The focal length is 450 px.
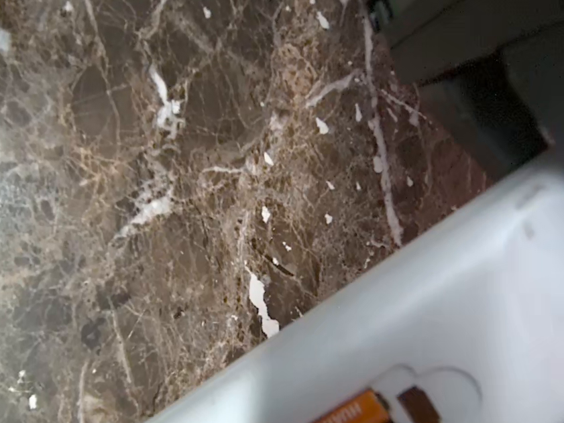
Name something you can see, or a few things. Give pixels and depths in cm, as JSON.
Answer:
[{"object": "remote control", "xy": [463, 310], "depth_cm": 8.5}]

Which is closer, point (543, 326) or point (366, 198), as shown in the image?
point (543, 326)

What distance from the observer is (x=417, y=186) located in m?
0.26

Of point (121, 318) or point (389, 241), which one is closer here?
point (121, 318)

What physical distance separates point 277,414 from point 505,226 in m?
0.06

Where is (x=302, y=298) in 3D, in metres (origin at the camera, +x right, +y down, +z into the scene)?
(0.010, 0.042, 0.221)

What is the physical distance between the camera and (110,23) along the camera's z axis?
0.722 feet

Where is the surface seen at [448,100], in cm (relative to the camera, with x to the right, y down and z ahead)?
(3.6, -2.2, 10.4)

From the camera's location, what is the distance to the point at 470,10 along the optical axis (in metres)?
0.08

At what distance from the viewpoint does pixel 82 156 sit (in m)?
0.20

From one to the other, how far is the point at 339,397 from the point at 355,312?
0.053ft

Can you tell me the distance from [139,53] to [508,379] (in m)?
0.20

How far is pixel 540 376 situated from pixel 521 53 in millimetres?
57

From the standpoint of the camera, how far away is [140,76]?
0.719 feet

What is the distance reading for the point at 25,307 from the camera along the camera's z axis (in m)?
0.18

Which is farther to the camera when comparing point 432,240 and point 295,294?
point 295,294

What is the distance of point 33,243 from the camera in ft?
0.62

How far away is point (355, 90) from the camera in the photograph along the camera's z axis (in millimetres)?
256
